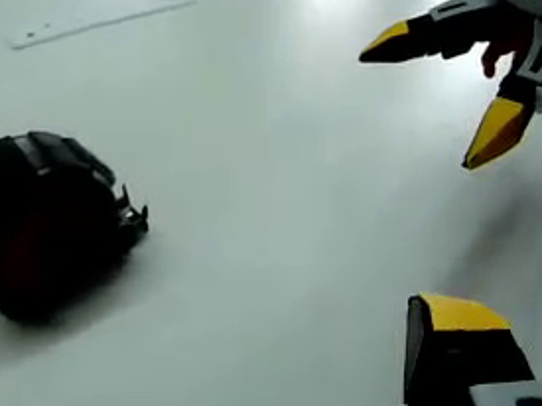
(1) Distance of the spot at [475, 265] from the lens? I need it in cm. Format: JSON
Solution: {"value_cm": 27.5}
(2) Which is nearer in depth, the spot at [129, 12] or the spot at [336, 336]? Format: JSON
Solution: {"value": "spot at [336, 336]"}
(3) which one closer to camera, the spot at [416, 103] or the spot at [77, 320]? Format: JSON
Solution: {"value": "spot at [77, 320]"}
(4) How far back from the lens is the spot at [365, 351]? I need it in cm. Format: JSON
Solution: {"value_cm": 22.0}
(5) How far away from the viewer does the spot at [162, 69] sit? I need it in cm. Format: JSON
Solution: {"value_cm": 40.2}
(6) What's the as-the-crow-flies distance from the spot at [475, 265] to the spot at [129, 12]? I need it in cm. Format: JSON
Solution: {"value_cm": 52.1}
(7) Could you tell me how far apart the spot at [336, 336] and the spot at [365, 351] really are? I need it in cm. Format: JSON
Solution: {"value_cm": 2.0}
